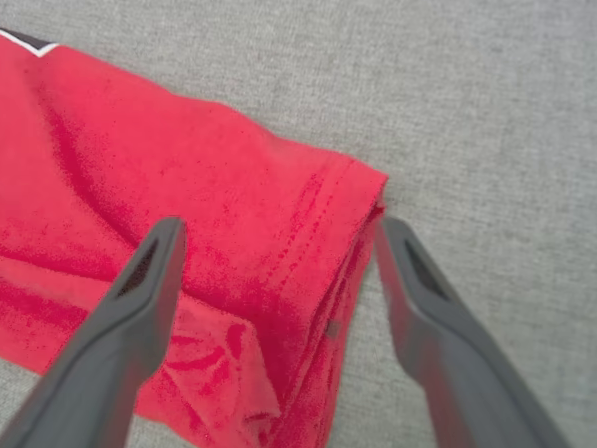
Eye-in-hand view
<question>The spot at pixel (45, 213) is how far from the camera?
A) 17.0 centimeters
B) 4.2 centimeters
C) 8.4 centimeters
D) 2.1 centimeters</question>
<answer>A</answer>
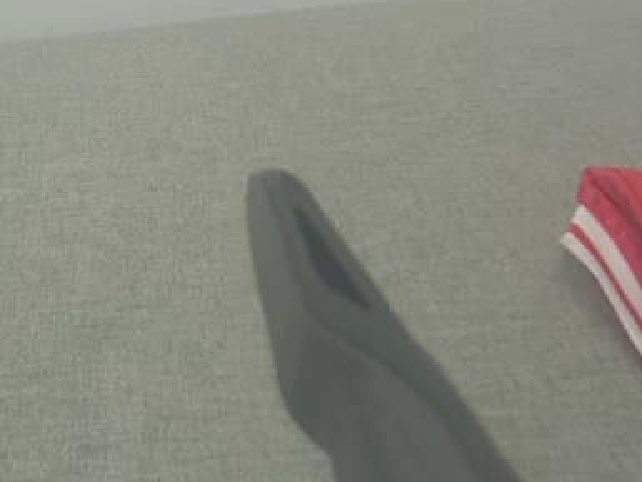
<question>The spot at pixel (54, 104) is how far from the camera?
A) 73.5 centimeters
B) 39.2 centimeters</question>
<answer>B</answer>
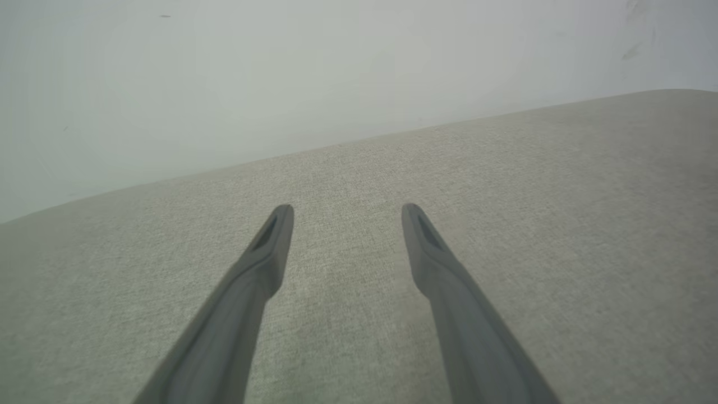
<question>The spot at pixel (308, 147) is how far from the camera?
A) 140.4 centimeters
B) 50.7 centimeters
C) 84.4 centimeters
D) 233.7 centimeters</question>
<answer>B</answer>
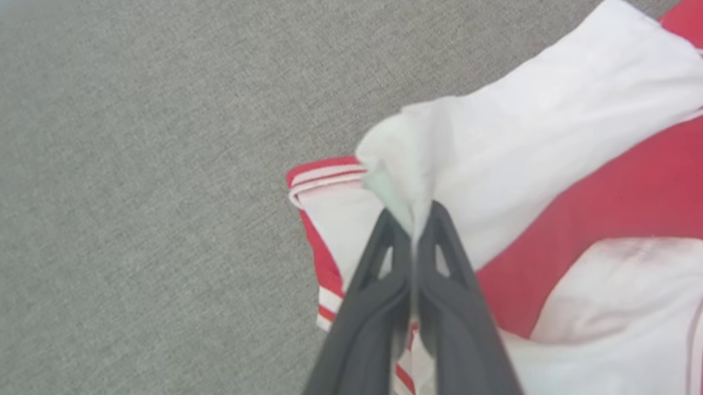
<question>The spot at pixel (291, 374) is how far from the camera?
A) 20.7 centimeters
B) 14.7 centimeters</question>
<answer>A</answer>
